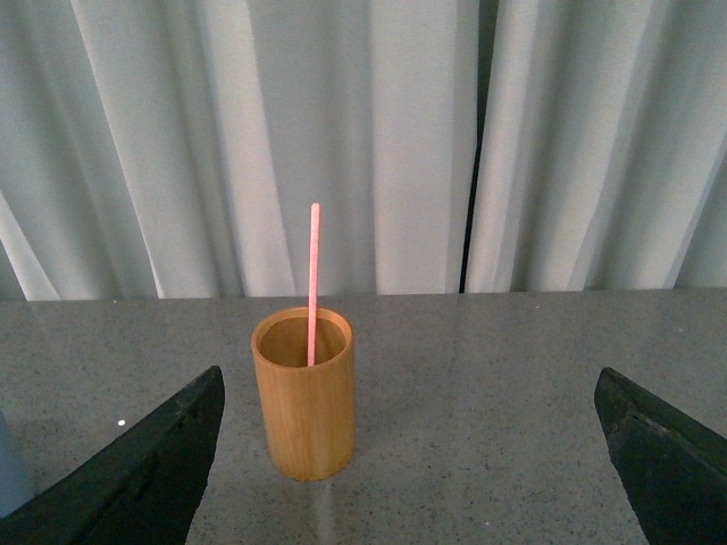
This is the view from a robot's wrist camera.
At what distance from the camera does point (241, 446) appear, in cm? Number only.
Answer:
42.7
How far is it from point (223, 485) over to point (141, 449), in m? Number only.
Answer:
0.364
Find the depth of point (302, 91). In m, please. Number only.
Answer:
0.513
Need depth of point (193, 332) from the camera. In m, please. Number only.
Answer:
0.587
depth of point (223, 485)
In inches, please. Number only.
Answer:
15.4
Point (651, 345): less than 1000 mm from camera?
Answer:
Yes.
